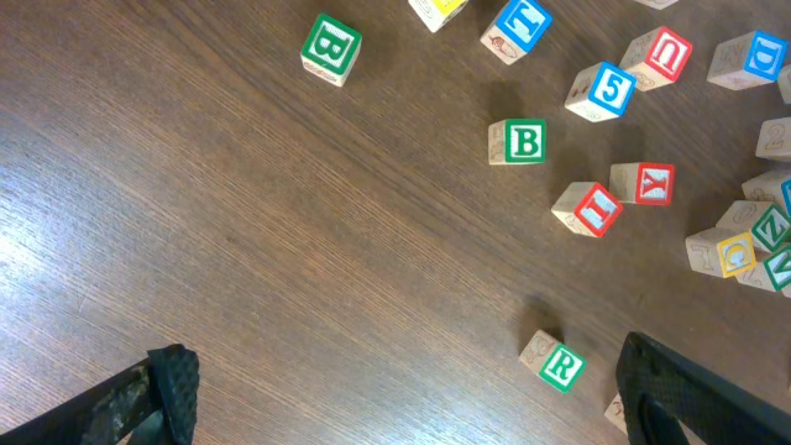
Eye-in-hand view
Question: Which is bigger in real life, the red-lettered cube at <658, 55> or the green-edged block at <564, 366>?
Answer: red-lettered cube

Question: The blue-printed cube at <523, 20>: which way does the red-lettered cube at <658, 55> have to move to get there, right or left?
Answer: left

Question: Horizontal centring check: should the green-edged block at <564, 366> move left or right, with the camera held still?
Answer: left

Question: In the image, should the green-edged block at <564, 366> move up or down to reach the blue-printed cube at <523, 20>?
Answer: up

Question: Toward the red-lettered cube at <658, 55>, does the green-edged block at <564, 366> need to move up or down in the image?
Answer: up

